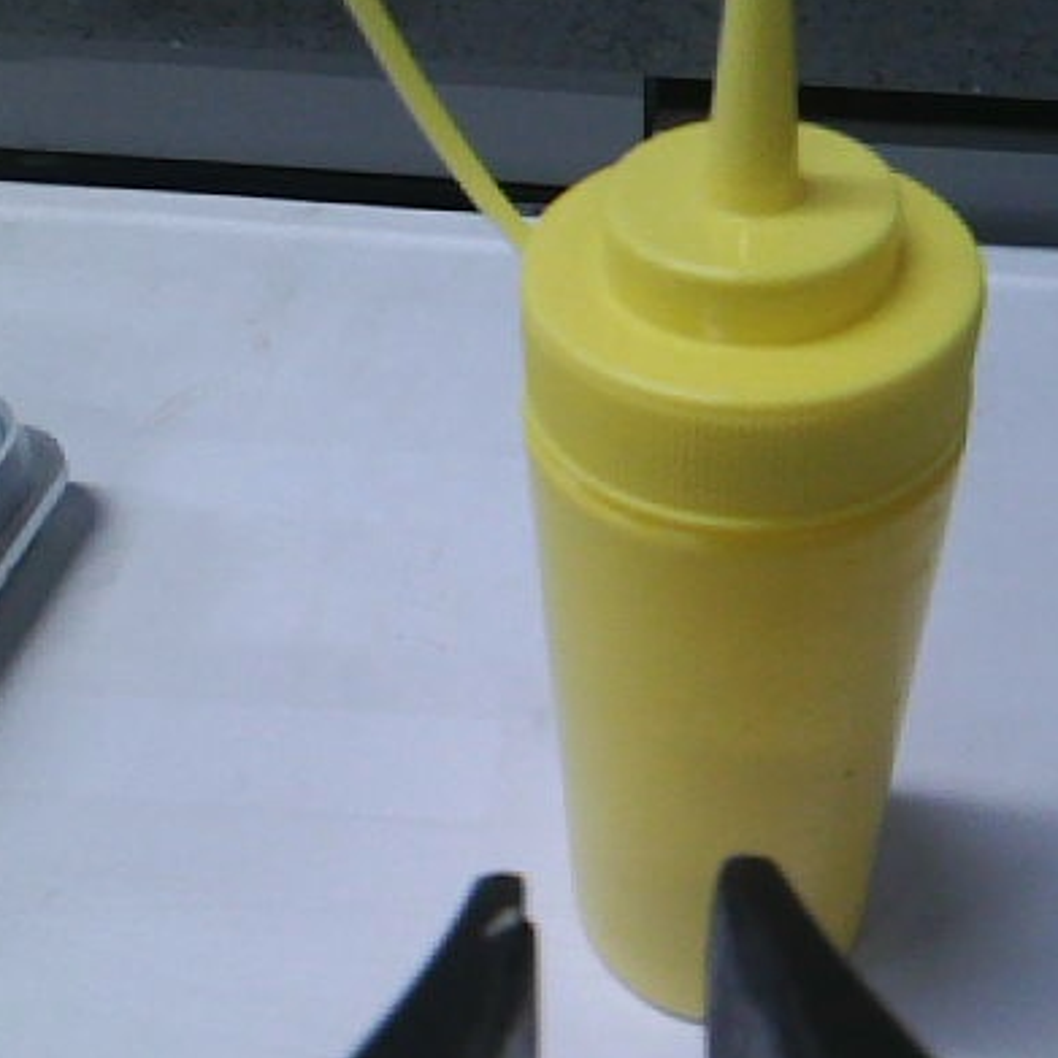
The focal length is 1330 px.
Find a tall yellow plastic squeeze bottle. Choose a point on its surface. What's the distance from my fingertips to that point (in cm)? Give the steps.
Where the fingertips would meet: at (656, 968), depth ≈ 11.7 cm
Tall yellow plastic squeeze bottle: at (753, 301), depth ≈ 15.5 cm
Forward = object depth − fingertip depth = 15.5 − 11.7 = 3.8 cm
Right of the fingertips ≈ 1.2 cm
Down from the fingertips ≈ -6.7 cm
Distance = √(forward² + right² + down²) = √(3.8² + 1.2² + (-6.7)²) = 7.8 cm
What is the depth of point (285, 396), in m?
0.414
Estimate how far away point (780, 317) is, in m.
0.157
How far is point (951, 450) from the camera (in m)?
0.176
